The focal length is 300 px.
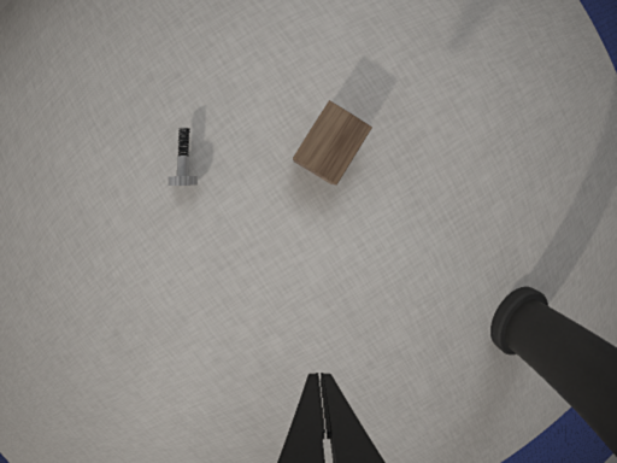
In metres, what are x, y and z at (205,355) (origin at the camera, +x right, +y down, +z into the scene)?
(-0.117, 0.140, 0.312)

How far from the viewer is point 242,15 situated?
25.2cm

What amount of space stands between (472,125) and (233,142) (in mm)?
249

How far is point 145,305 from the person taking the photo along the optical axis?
0.985ft

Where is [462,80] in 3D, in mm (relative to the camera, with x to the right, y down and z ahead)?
(165, -162, 269)

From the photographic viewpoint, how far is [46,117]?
25.8cm

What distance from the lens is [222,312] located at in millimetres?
303

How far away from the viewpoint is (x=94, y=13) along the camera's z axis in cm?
23.8

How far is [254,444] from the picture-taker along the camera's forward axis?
33.8 centimetres

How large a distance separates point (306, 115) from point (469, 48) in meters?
0.204

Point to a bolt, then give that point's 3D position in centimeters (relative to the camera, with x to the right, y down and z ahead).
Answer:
[183,162], at (-11.4, -6.3, 25.8)

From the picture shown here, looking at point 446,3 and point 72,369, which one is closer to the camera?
point 446,3

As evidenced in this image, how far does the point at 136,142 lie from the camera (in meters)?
0.271

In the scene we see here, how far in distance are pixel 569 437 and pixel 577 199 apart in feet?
8.372

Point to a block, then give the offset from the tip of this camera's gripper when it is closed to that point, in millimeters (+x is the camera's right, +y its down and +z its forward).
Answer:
[331, 144], offset (14, -130, 110)

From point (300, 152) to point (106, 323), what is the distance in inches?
12.05

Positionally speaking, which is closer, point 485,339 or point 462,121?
point 462,121

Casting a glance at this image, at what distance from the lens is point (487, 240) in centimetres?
29.9
